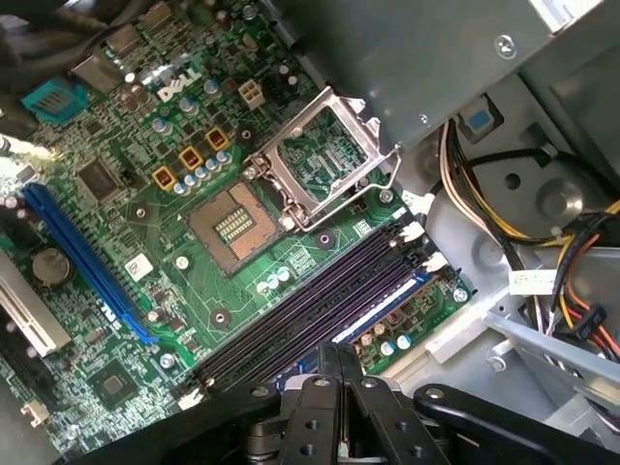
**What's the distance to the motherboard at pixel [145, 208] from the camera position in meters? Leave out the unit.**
0.217

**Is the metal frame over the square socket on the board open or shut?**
The metal frame is open, swung up away from the socket.

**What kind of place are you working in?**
You are working inside an opened computer case with a grey metal interior.

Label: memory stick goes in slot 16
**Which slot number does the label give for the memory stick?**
Slot 16.

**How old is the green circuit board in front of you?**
Can't tell from the photo.

